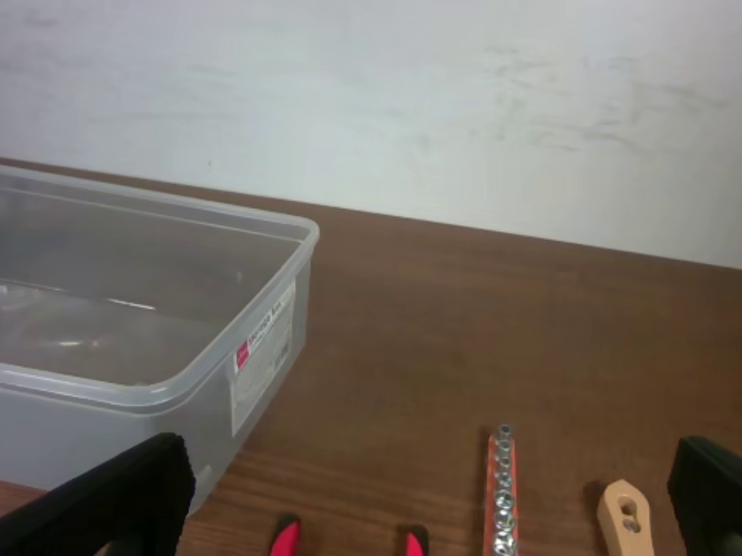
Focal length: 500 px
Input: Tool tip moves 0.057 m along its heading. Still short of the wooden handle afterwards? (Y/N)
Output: Y.
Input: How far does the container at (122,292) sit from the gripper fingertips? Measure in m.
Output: Approx. 0.397 m.
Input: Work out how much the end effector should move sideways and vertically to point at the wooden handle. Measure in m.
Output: Right by 0.110 m and down by 0.166 m.
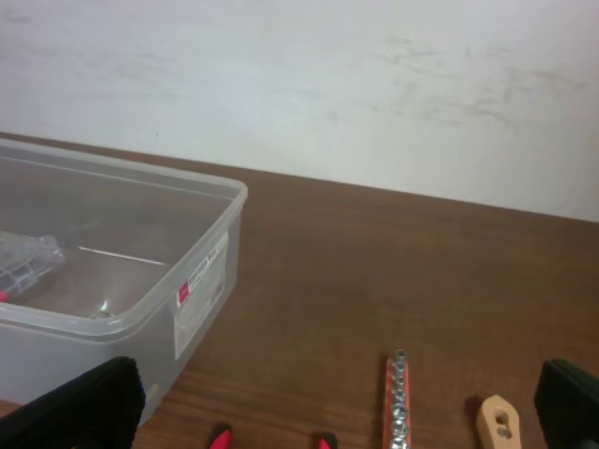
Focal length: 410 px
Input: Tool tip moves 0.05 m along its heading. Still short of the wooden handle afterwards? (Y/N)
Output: Y.
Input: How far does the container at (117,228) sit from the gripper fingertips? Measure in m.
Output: Approx. 0.361 m.
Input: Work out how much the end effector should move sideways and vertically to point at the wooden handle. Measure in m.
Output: Right by 0.110 m and down by 0.167 m.
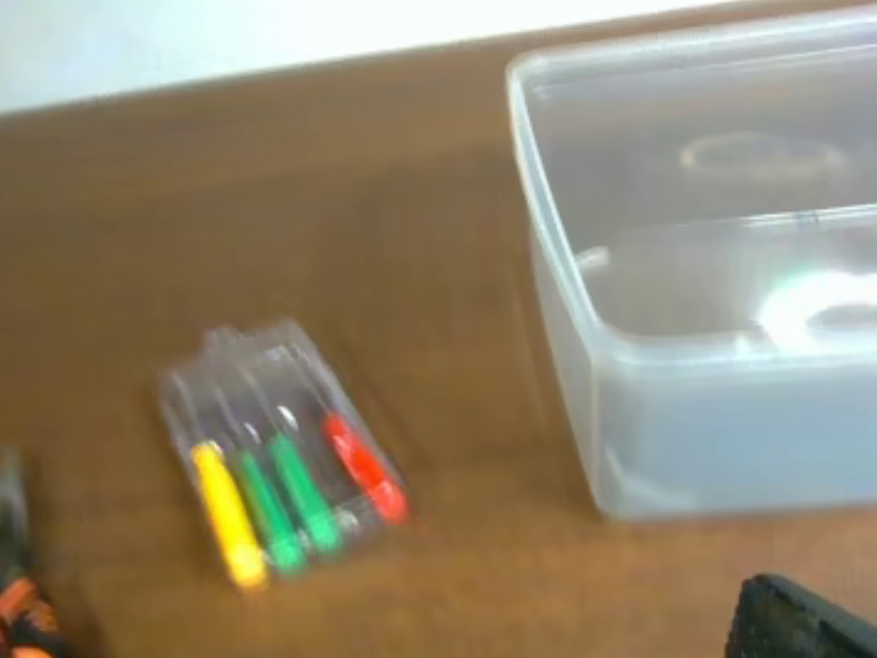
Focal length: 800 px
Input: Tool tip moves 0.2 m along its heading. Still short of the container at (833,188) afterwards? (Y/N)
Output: Y.
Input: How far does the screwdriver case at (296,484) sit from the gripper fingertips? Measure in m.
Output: Approx. 0.223 m.
